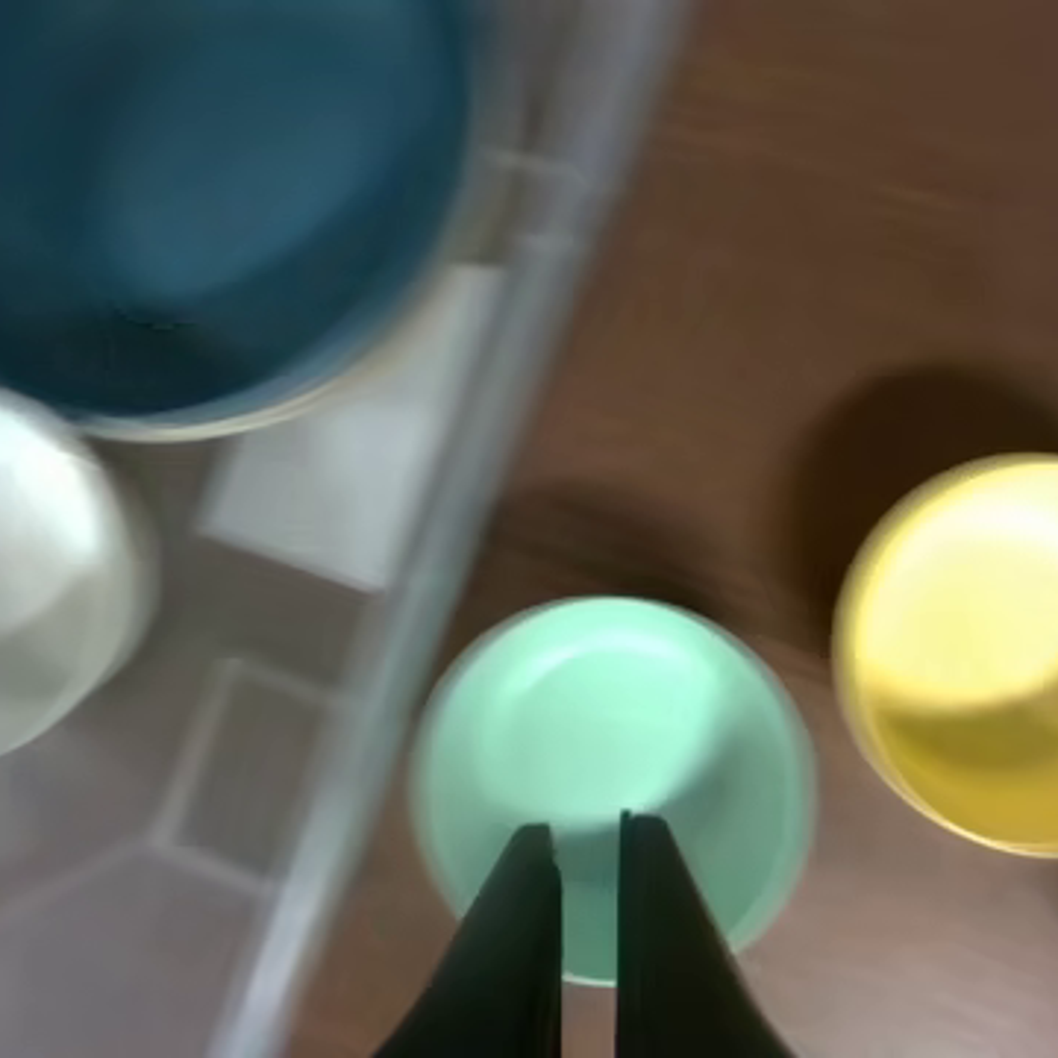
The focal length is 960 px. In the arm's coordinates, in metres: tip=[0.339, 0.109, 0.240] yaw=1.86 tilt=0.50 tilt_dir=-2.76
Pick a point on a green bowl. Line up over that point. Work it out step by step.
Green bowl: pixel (609, 709)
Where the gripper would land: (601, 673)
Offset right in the picture ≈ 0.003 m
Offset up in the picture ≈ -0.012 m
Picture right, in the arm's axes = (cos(yaw), sin(yaw)) = (cos(1.86), sin(1.86)) = (-0.285, 0.958)
Picture up, in the arm's axes = (-sin(yaw), cos(yaw)) = (-0.958, -0.285)
Move = offset right * picture right + offset up * picture up = 0.003 * (-0.285, 0.958) + (-0.012) * (-0.958, -0.285) = (0.011, 0.006) m
Target = tip + move = (0.339, 0.109) + (0.011, 0.006) = (0.350, 0.115) m
Distance to move = sqrt(0.011^2 + 0.006^2) = 0.013 m
Already lined up (within 0.02 m)? 0.013 < 0.02, so yes
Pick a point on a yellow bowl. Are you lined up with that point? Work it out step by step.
Yellow bowl: pixel (1047, 630)
Where the gripper would land: (601, 673)
Offset right in the picture ≈ 0.156 m
Offset up in the picture ≈ 0.017 m
Picture right, in the arm's axes = (cos(yaw), sin(yaw)) = (cos(1.86), sin(1.86)) = (-0.285, 0.958)
Picture up, in the arm's axes = (-sin(yaw), cos(yaw)) = (-0.958, -0.285)
Move = offset right * picture right + offset up * picture up = 0.156 * (-0.285, 0.958) + 0.017 * (-0.958, -0.285) = (-0.061, 0.145) m
Target = tip + move = (0.339, 0.109) + (-0.061, 0.145) = (0.278, 0.254) m
Distance to move = sqrt((-0.061)^2 + 0.145^2) = 0.157 m
Lined up (within 0.02 m)? 0.157 >= 0.02, so no
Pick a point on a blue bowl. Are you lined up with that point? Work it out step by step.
Blue bowl: pixel (166, 166)
Where the gripper would land: (601, 673)
Offset right in the picture ≈ -0.155 m
Offset up in the picture ≈ 0.178 m
Picture right, in the arm's axes = (cos(yaw), sin(yaw)) = (cos(1.86), sin(1.86)) = (-0.285, 0.958)
Picture up, in the arm's axes = (-sin(yaw), cos(yaw)) = (-0.958, -0.285)
Move = offset right * picture right + offset up * picture up = -0.155 * (-0.285, 0.958) + 0.178 * (-0.958, -0.285) = (-0.126, -0.199) m
Target = tip + move = (0.339, 0.109) + (-0.126, -0.199) = (0.213, -0.090) m
Distance to move = sqrt((-0.126)^2 + (-0.199)^2) = 0.236 m
Lined up (within 0.02 m)? 0.236 >= 0.02, so no
